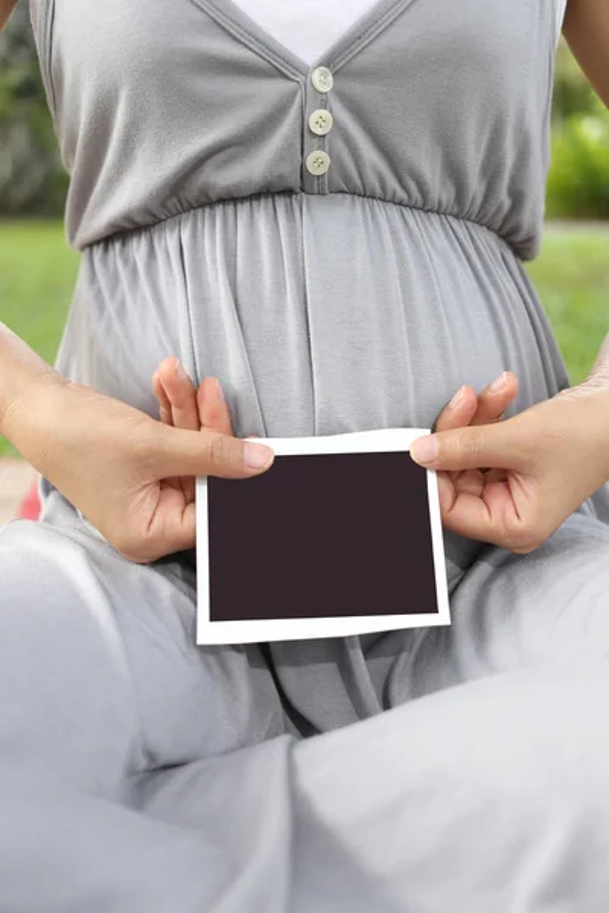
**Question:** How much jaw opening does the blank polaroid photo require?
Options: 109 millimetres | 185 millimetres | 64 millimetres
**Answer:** 109 millimetres

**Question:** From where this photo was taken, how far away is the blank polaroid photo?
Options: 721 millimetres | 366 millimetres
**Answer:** 721 millimetres

